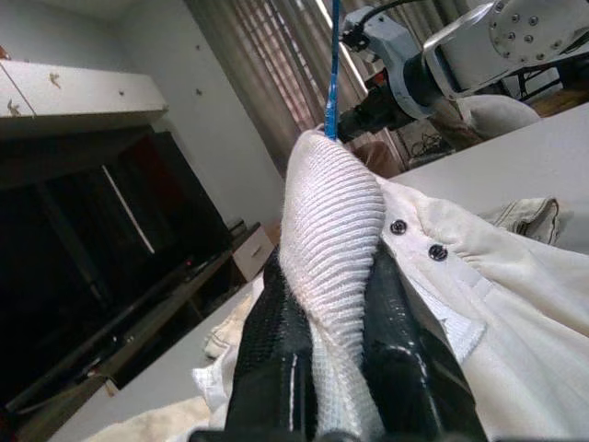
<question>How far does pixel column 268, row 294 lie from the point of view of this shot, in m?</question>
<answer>Approx. 0.064 meters</answer>
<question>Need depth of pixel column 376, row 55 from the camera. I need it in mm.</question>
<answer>Approx. 359 millimeters</answer>
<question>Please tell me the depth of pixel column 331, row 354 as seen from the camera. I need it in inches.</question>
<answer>Approx. 2.2 inches</answer>
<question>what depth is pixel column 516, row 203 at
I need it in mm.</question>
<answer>Approx. 417 millimeters</answer>
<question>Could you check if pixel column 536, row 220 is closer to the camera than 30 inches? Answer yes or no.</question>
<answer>Yes</answer>
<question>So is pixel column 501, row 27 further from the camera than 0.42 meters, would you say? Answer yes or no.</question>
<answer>No</answer>
